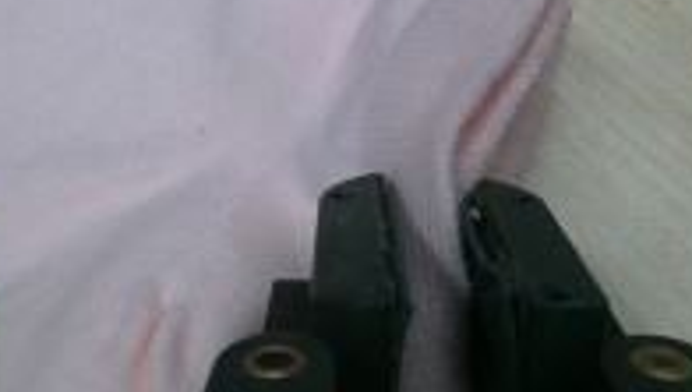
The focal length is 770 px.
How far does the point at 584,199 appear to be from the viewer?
0.117 meters

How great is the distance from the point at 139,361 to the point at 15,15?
7.0 centimetres

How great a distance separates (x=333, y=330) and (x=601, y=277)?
2.16 inches

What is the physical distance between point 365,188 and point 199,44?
0.136ft

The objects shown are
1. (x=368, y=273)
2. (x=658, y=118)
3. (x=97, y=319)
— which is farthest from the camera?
(x=658, y=118)

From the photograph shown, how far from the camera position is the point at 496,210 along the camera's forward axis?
89 mm

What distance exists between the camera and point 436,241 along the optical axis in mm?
91

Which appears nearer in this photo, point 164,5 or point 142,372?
point 142,372

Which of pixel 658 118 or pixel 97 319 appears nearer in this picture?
pixel 97 319

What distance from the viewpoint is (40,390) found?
0.311ft

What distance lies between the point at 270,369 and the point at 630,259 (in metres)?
0.066

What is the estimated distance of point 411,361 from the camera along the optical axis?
0.286 ft

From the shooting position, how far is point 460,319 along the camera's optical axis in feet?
0.287

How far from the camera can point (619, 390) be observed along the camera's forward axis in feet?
0.211

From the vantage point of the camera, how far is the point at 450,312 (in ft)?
0.289

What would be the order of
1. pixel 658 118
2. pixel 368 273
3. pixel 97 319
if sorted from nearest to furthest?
pixel 368 273, pixel 97 319, pixel 658 118

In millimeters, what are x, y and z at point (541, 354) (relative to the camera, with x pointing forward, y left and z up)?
(72, -19, -15)

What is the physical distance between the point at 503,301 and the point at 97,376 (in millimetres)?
51

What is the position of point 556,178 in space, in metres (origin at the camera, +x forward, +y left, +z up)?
(0.118, -0.032, 0.003)

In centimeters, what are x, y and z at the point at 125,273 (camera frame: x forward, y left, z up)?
(9.8, 2.8, -1.0)

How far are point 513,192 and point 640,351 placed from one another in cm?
2.8

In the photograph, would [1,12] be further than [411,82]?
Yes

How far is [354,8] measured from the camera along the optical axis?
11.6 cm
